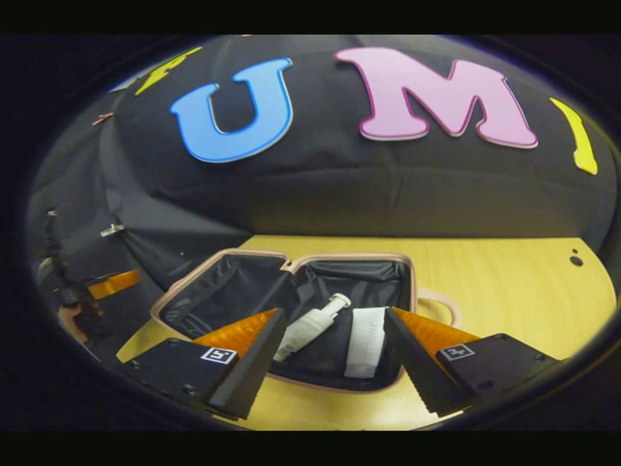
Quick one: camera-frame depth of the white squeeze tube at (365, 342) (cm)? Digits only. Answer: 24.3
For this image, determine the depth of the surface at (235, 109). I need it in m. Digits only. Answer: 0.341
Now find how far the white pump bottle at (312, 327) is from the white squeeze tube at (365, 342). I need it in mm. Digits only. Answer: 85
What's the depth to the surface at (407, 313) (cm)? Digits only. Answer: 12.4
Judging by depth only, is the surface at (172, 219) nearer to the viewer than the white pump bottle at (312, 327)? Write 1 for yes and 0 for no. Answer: 0
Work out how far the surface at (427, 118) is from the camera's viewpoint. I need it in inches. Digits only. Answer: 10.2
